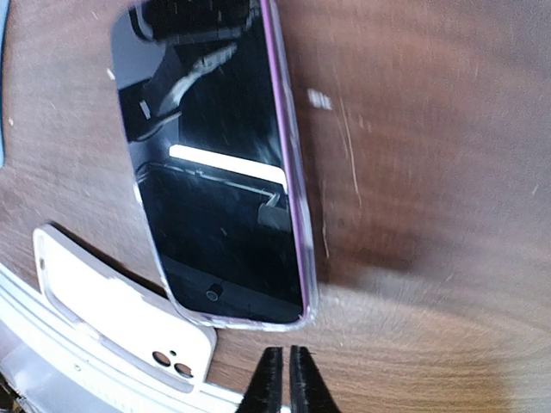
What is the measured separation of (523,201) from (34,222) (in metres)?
0.303

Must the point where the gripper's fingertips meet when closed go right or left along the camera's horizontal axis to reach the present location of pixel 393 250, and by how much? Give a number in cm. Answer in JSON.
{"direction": "right", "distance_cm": 4.6}

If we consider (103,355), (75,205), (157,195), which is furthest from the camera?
(103,355)

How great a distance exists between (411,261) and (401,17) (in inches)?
3.89

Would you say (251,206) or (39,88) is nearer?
(251,206)

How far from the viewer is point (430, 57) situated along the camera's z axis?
0.293 feet

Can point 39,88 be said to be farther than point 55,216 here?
No

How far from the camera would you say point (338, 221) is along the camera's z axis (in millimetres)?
117

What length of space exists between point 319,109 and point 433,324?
4.44 inches

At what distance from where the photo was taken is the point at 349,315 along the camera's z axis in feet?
0.424

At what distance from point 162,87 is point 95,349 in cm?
23.1

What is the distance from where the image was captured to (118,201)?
0.141 metres

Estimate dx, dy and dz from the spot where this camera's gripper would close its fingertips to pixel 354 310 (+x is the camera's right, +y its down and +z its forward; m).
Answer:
(0.033, -0.005, 0.035)

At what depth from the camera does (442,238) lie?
0.108 m

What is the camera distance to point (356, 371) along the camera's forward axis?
0.139 meters

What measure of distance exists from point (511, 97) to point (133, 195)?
179mm

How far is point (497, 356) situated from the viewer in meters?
0.118

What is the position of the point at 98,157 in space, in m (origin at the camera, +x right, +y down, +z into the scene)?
(-0.098, -0.026, 0.136)

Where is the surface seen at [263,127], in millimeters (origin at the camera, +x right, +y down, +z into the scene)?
(-6, -27, 99)

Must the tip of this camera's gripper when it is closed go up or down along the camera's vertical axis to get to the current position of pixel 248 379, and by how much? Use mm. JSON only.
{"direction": "down", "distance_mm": 56}

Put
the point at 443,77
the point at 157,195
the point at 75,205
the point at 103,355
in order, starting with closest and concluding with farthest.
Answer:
1. the point at 443,77
2. the point at 157,195
3. the point at 75,205
4. the point at 103,355

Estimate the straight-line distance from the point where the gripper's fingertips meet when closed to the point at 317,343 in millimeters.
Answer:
53

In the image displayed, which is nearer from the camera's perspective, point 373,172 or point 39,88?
point 373,172

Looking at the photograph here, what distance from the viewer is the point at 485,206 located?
0.100m

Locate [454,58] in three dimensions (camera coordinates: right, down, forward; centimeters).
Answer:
(6.6, -5.5, 8.7)

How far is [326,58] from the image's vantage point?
99 millimetres

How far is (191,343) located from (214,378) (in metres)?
0.038
